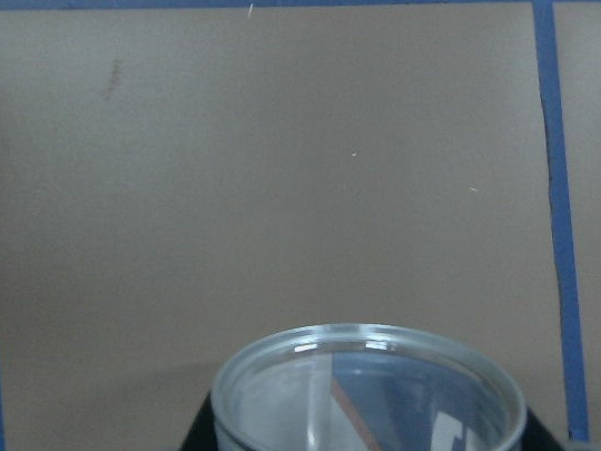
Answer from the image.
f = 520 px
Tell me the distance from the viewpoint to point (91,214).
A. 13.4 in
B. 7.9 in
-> B
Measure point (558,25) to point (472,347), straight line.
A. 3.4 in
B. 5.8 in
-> B
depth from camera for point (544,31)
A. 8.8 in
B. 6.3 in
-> A
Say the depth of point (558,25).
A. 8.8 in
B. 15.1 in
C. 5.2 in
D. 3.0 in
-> A
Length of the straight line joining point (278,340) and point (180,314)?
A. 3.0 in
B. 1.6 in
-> B
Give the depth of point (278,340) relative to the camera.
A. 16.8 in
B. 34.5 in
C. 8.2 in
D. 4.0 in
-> C
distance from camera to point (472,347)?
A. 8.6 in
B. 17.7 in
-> A
